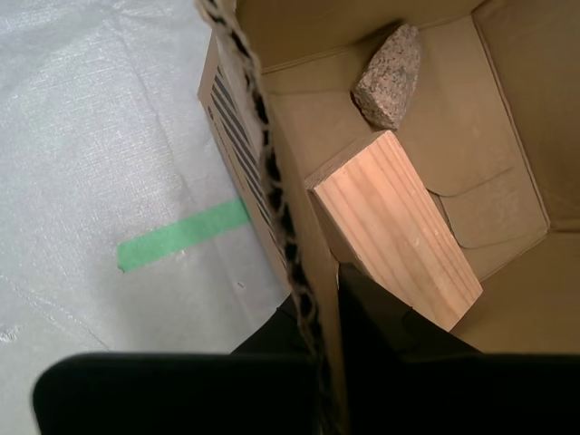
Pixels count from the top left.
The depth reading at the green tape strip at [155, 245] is 227 mm.
